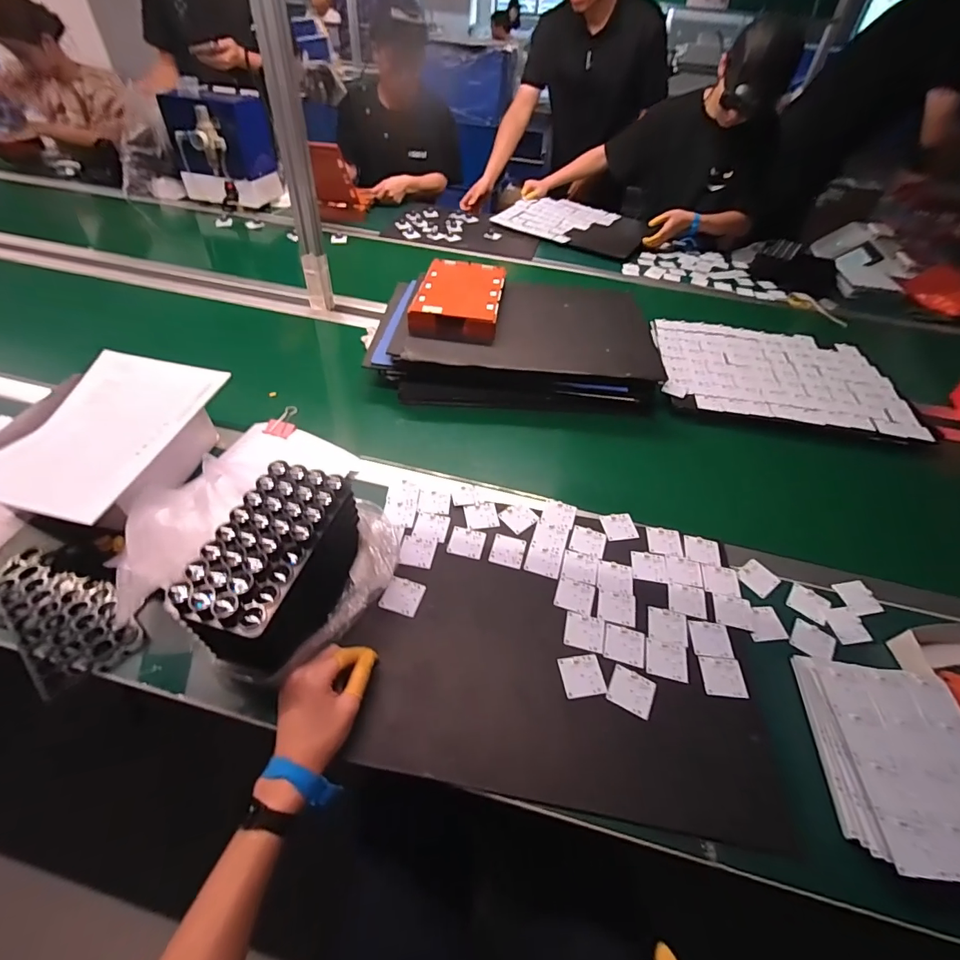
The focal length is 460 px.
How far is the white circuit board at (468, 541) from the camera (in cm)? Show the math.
Edge pixels: (449, 539), (484, 547)
Physical size ≈ 5.1 cm
Apparent size = √((484 − 449)² + (547 − 539)²) = 36 px
Distance from the camera = focal length × physical size ÷ apparent size = 460 × 5.1 ÷ 36 = 65.2 cm
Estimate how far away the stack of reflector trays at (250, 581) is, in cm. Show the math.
Edge pixels: (347, 477), (208, 648)
Physical size ≈ 25.3 cm
Apparent size = √((347 − 208)² + (648 − 477)²) = 220 px
Distance from the camera = focal length × physical size ÷ apparent size = 460 × 25.3 ÷ 220 = 52.9 cm
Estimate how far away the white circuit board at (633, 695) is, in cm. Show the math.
Edge pixels: (610, 680), (653, 703)
Physical size ≈ 5.7 cm
Apparent size = √((653 − 610)² + (703 − 680)²) = 49 px
Distance from the camera = focal length × physical size ÷ apparent size = 460 × 5.7 ÷ 49 = 53.5 cm
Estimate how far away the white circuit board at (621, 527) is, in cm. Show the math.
Edge pixels: (602, 527), (636, 527)
Physical size ≈ 5.1 cm
Apparent size = 636 − 602 = 34 px
Distance from the camera = focal length × physical size ÷ apparent size = 460 × 5.1 ÷ 34 = 69.0 cm
